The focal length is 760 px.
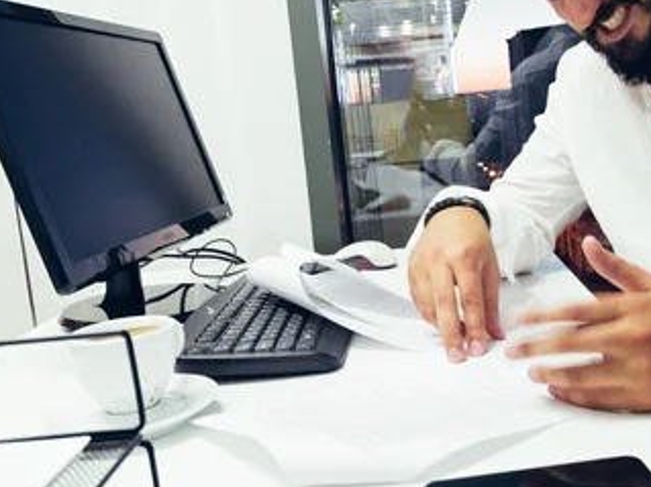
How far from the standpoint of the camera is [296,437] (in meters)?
0.64

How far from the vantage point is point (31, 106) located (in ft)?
2.91

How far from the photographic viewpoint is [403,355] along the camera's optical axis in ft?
2.86

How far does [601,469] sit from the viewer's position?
1.68 ft

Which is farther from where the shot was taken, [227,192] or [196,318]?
[227,192]

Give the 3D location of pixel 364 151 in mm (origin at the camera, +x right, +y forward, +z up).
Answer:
(102, 1973, 238)

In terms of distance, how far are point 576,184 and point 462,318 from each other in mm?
582

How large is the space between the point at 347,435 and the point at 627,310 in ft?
0.90

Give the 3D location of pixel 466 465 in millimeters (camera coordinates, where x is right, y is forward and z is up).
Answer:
(107, 577, -168)

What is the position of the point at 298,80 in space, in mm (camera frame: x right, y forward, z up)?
(-60, 1811, 385)

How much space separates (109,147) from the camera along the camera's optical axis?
3.44 feet

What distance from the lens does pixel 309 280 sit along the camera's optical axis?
0.99m

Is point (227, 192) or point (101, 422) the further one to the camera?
point (227, 192)

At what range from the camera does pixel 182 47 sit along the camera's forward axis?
1.82 meters

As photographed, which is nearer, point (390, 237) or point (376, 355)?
point (376, 355)

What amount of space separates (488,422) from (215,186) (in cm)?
88

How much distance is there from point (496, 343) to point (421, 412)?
23 cm

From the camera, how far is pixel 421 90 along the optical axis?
1.97 metres

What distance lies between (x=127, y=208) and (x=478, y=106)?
1.16 meters

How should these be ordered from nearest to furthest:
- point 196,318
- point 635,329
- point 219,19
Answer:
point 635,329, point 196,318, point 219,19

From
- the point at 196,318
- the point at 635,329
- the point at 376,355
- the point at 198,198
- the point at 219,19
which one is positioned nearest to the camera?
the point at 635,329

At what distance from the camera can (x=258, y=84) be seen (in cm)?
182

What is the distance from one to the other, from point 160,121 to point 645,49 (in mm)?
781
